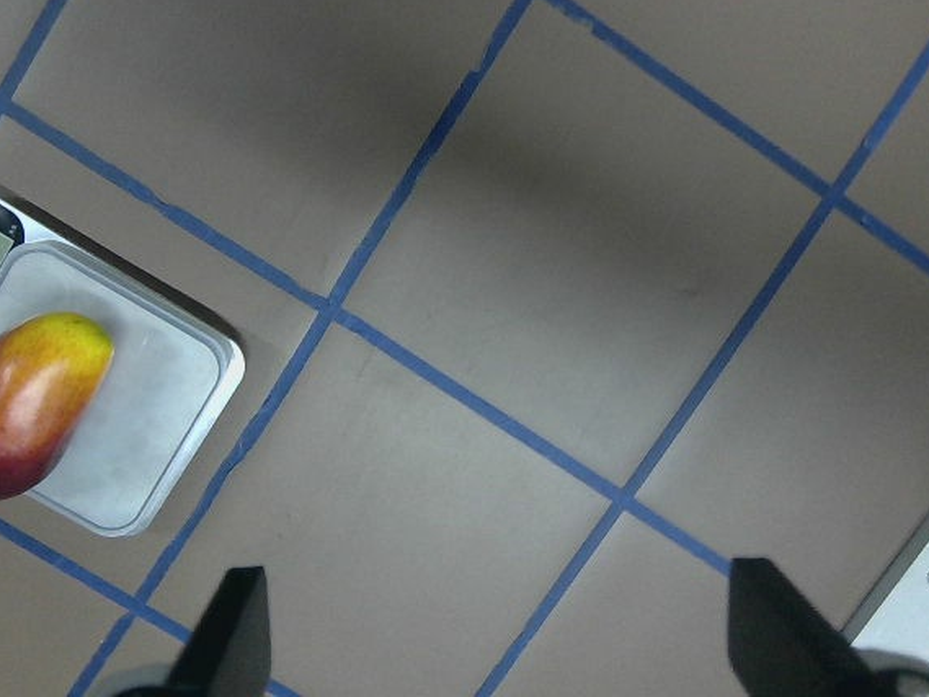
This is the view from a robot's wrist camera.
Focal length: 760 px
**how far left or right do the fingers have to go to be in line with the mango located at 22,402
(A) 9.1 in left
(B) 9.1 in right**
(A) 9.1 in left

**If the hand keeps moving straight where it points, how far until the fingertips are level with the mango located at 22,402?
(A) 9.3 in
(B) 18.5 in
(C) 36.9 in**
(A) 9.3 in

